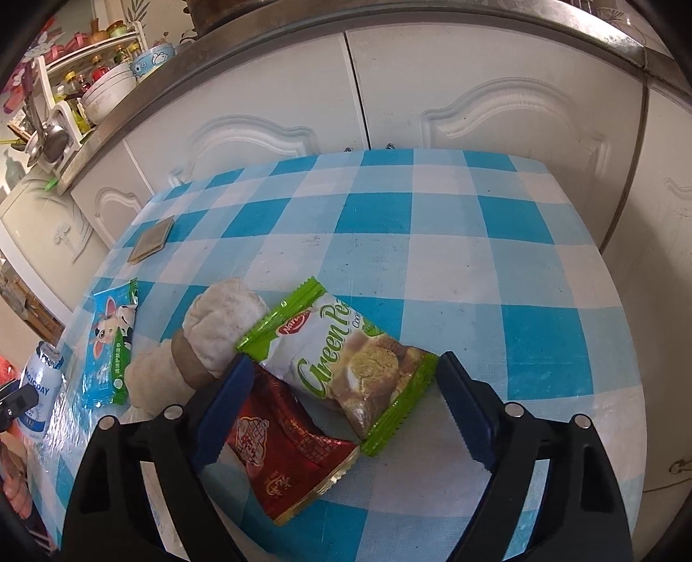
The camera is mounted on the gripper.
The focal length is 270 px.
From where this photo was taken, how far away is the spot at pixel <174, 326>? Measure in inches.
6.6in.
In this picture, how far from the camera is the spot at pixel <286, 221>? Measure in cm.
Approximately 21.9cm.
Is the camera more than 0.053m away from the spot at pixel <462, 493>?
yes
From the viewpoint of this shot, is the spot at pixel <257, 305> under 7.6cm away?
no
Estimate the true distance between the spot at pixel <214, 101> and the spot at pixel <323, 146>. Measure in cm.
It comes to 16.8cm.
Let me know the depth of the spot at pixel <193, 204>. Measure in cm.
The depth is 29.9cm.
